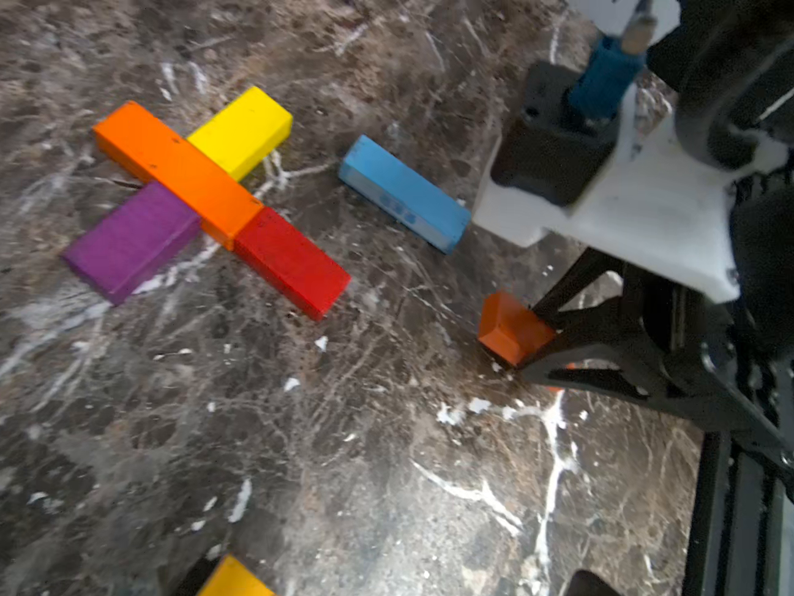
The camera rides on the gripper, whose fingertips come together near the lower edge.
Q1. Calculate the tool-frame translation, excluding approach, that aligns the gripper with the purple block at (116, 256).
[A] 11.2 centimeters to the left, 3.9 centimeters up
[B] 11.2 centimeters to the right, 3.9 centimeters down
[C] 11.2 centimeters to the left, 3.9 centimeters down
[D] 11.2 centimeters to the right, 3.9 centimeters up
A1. [A] 11.2 centimeters to the left, 3.9 centimeters up

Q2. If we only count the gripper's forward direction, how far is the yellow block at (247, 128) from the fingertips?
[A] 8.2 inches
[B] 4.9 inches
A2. [A] 8.2 inches

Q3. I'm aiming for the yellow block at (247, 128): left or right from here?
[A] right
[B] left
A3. [B] left

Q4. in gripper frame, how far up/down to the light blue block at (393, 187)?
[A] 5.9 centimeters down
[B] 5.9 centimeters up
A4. [B] 5.9 centimeters up

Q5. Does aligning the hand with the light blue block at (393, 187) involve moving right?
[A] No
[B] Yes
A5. [B] Yes

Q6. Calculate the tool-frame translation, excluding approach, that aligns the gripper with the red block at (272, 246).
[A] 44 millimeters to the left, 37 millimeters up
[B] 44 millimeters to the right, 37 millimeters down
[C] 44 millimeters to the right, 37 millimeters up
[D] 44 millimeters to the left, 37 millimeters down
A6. [A] 44 millimeters to the left, 37 millimeters up

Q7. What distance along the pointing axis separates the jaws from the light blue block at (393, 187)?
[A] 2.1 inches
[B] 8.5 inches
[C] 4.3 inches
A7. [B] 8.5 inches

